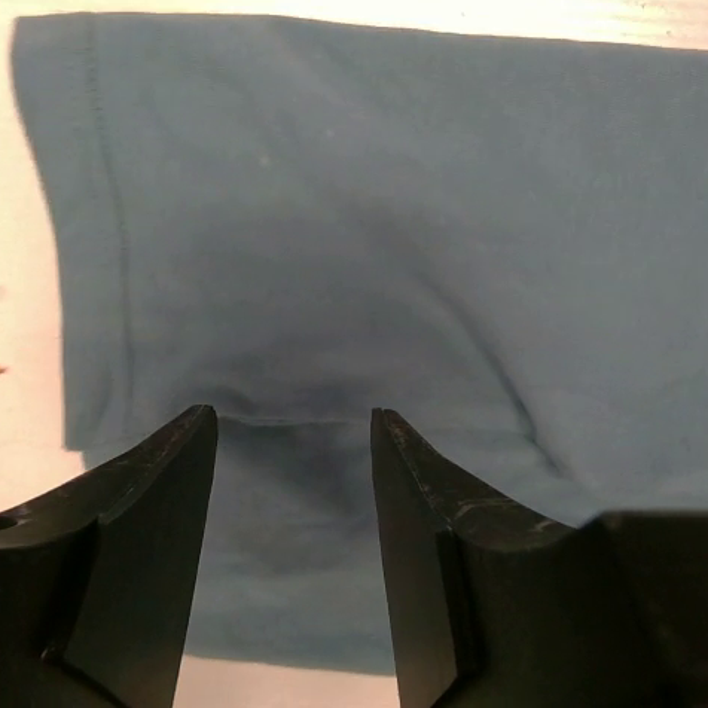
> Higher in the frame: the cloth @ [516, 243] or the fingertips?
the cloth @ [516, 243]
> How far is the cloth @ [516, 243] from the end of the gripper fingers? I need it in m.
0.093
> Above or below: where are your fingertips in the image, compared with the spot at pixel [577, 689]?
above
